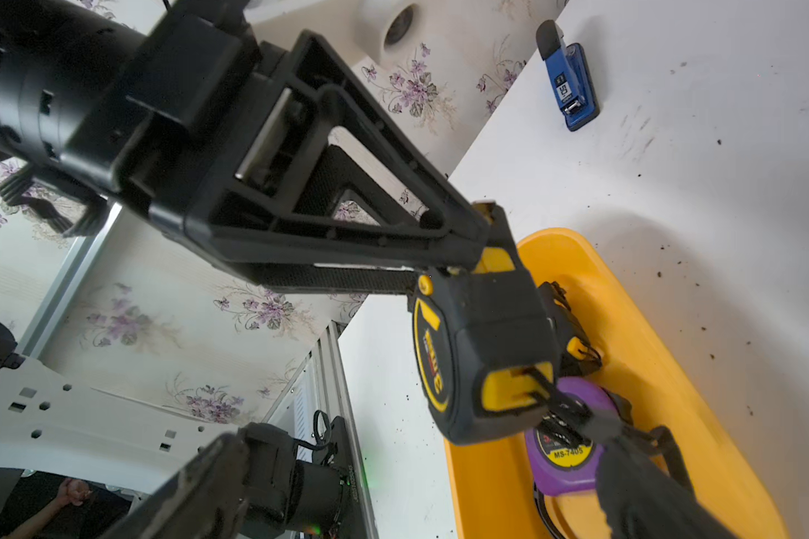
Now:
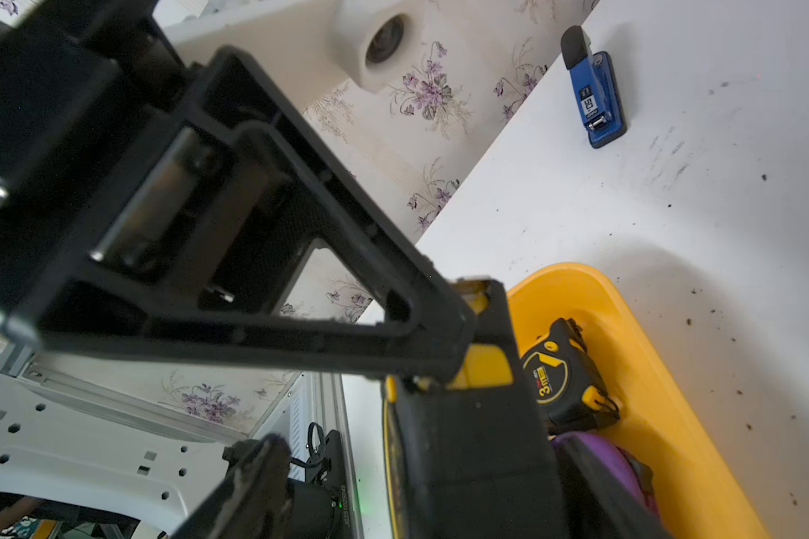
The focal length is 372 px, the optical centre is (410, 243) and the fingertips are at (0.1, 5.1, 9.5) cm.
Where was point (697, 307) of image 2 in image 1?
[666, 260]
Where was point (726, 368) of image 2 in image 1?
[691, 309]
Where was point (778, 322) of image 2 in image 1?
[733, 264]
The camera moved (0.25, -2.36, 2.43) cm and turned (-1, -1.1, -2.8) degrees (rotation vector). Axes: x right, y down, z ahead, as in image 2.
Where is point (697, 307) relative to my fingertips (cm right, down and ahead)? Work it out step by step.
Same point in image 1: (666, 260)
Lens distortion: small, but non-square pixels can throw off triangulation
Estimated depth ≈ 25.5 cm
Right of the camera ≈ 19.7 cm
Down from the camera ≈ 4.1 cm
From the fingertips = (right, down, depth) - fingertips = (19.7, 4.1, 25.5) - (0.1, 5.1, 9.5) = (19.6, -1.0, 16.0) cm
Is that point where the fingertips would close? no
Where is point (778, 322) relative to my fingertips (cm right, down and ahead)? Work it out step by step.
Same point in image 1: (733, 264)
Lens distortion: small, but non-square pixels can throw off triangulation
Estimated depth ≈ 21.9 cm
Right of the camera ≈ 21.7 cm
Down from the camera ≈ 4.4 cm
From the fingertips = (right, down, depth) - fingertips = (21.7, 4.4, 21.9) - (0.1, 5.1, 9.5) = (21.6, -0.7, 12.4) cm
Is that point where the fingertips would close? no
